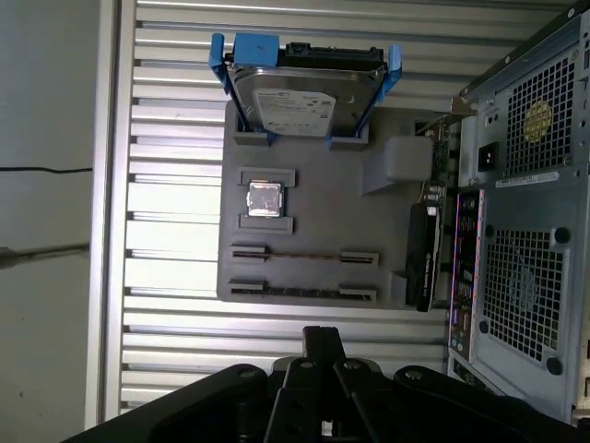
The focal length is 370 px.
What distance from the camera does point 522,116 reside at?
294 millimetres

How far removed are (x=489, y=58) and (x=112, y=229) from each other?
0.432m

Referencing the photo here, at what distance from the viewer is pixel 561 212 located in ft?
0.743

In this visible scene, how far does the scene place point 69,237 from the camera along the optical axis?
1.149m

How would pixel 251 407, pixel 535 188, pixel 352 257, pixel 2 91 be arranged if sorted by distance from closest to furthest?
pixel 251 407 → pixel 535 188 → pixel 352 257 → pixel 2 91

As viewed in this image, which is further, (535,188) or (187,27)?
(187,27)

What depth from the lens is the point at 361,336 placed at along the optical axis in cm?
37.8

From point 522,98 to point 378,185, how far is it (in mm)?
138

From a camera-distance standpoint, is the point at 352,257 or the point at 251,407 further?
the point at 352,257

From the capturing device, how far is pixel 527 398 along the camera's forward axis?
0.818 feet

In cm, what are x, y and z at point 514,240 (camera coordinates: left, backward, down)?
(-16.5, -27.2, 1.1)

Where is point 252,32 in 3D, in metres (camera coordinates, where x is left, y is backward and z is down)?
(0.045, -0.375, -0.200)

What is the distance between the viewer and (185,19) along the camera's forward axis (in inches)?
14.73

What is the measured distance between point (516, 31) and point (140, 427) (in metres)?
0.469

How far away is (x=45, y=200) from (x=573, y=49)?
4.393 ft

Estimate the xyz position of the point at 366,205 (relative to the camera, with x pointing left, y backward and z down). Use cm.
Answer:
(-7.2, -36.9, -2.1)

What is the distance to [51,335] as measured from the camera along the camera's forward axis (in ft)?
3.776

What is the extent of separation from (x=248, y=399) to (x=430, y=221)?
23.8cm

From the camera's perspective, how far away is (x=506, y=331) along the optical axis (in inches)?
11.04

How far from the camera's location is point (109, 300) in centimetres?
37.7

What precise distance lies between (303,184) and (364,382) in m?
0.283

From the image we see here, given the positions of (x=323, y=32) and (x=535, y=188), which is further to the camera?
(x=323, y=32)

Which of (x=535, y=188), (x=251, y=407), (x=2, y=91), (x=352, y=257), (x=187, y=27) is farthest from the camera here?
(x=2, y=91)
